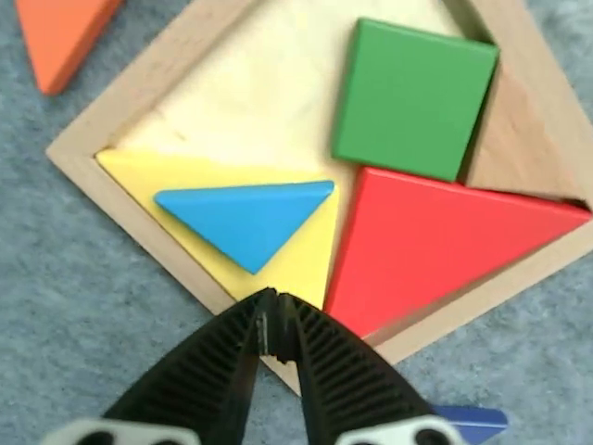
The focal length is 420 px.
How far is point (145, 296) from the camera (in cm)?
14.1
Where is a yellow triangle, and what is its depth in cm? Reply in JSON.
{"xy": [306, 255], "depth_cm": 12.4}
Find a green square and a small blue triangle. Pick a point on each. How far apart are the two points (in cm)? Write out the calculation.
Green square: pixel (412, 97), depth ≈ 10.5 cm
Small blue triangle: pixel (246, 218), depth ≈ 11.4 cm
Gap across the image ≈ 5.3 cm
Depth gap = 11.4 − 10.5 = 0.9 cm
Distance = √(gap across the image² + depth gap²) = √(5.3² + 0.9²) = 5.4 cm
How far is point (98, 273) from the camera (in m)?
0.138
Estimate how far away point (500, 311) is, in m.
0.141
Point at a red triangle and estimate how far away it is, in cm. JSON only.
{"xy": [435, 241], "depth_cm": 12.1}
